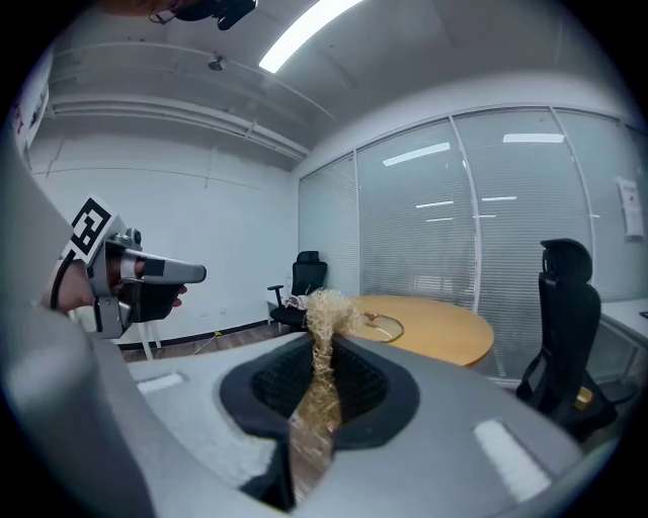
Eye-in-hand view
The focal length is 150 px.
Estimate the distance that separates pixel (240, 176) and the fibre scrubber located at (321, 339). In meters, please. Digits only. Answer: 2.554
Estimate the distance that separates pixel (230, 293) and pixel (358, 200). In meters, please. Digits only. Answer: 2.048
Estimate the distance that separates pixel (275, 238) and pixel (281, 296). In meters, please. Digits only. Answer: 0.962
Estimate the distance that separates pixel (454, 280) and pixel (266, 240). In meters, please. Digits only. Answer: 2.351
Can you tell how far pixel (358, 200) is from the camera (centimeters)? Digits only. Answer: 165.3
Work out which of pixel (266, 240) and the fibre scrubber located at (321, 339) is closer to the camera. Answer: fibre scrubber located at (321, 339)
